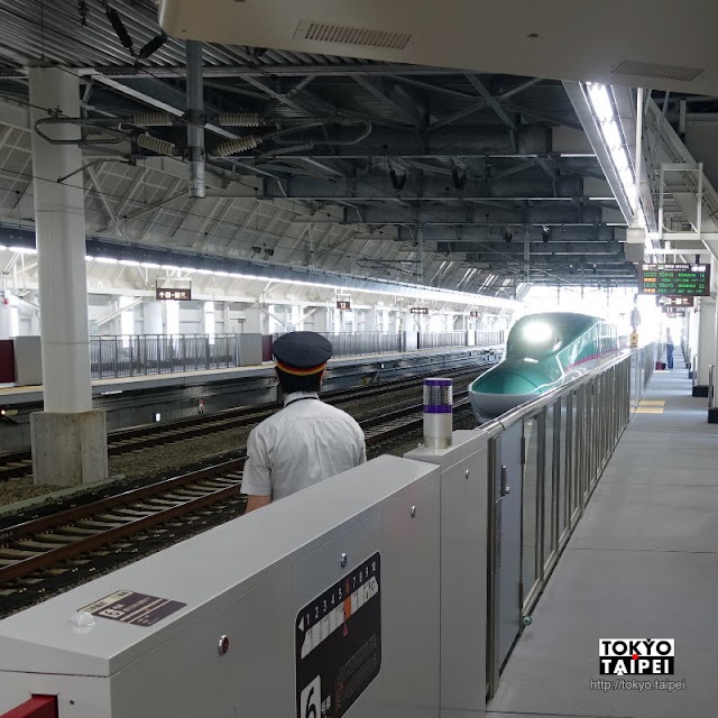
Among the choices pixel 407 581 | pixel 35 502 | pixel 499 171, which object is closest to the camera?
pixel 407 581

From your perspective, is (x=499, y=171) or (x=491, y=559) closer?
(x=491, y=559)

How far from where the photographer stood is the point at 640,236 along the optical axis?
11.5 metres

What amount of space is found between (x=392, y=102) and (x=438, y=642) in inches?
412

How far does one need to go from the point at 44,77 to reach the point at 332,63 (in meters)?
3.76

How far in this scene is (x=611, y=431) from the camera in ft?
34.1

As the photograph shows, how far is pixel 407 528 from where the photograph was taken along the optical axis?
2.52 m

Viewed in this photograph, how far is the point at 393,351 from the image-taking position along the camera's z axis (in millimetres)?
36812

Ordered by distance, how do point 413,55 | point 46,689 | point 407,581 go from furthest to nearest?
point 413,55
point 407,581
point 46,689

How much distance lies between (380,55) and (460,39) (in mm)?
385

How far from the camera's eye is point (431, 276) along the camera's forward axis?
140 feet

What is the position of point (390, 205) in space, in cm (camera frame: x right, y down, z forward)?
(97, -465, 2369)

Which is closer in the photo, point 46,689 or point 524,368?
point 46,689

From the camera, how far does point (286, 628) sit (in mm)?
1740

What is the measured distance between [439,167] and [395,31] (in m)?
15.1

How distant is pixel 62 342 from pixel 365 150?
6611 millimetres

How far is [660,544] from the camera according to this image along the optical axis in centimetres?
600

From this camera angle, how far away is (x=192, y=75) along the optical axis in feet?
27.8

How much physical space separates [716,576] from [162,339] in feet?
58.0

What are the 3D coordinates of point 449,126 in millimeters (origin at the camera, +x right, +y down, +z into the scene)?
(1611, -4152, 13930)

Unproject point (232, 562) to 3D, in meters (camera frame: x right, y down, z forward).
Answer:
(-0.27, 0.43, 1.64)

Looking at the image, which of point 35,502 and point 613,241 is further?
point 613,241

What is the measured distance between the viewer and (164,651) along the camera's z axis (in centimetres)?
130
